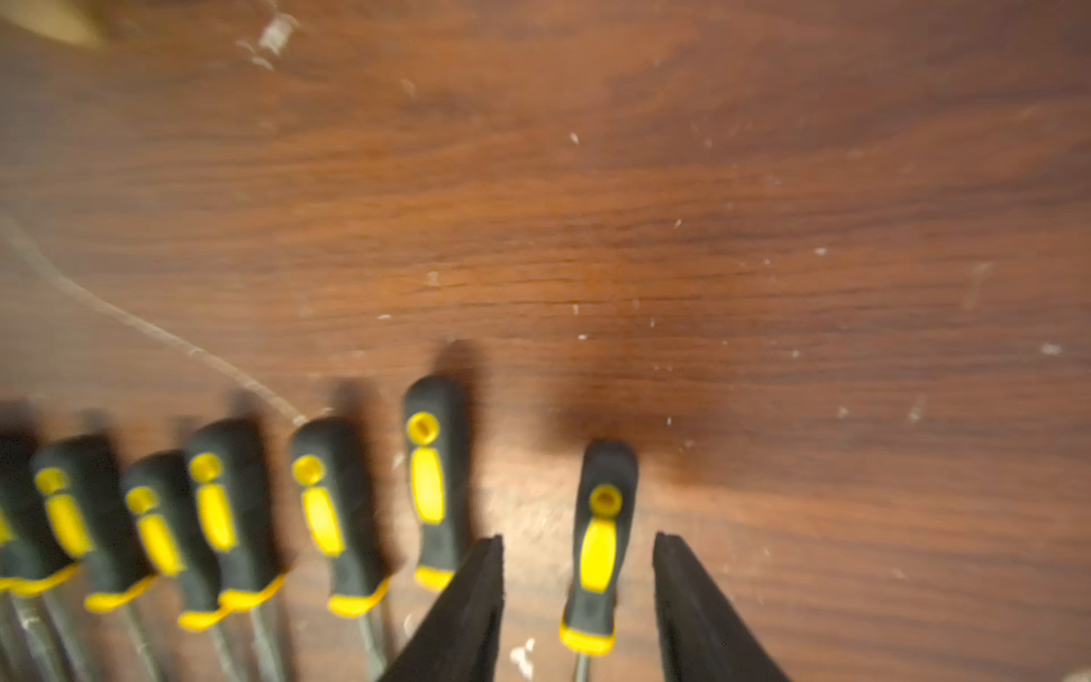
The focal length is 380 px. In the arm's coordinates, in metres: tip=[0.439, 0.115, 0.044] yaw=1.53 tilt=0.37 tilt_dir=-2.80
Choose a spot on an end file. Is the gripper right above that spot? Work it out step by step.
End file: at (597, 554)
Where the gripper would land: (582, 541)
Error right in the picture ≈ 0.003 m
Error up in the picture ≈ -0.003 m
Picture right, in the arm's axes = (cos(yaw), sin(yaw)) = (cos(1.53), sin(1.53)) = (0.041, 0.999)
Picture up, in the arm's axes = (-sin(yaw), cos(yaw)) = (-0.999, 0.041)
Move = error right × picture right + error up × picture up = 0.003 × (0.041, 0.999) + (-0.003) × (-0.999, 0.041) = (0.003, 0.003) m
New position = tip + move = (0.439, 0.115) + (0.003, 0.003) = (0.442, 0.118) m
Length of the move = √(0.003² + 0.003²) = 0.004 m
Lined up (within 0.02 m)? 0.004 < 0.02, so yes
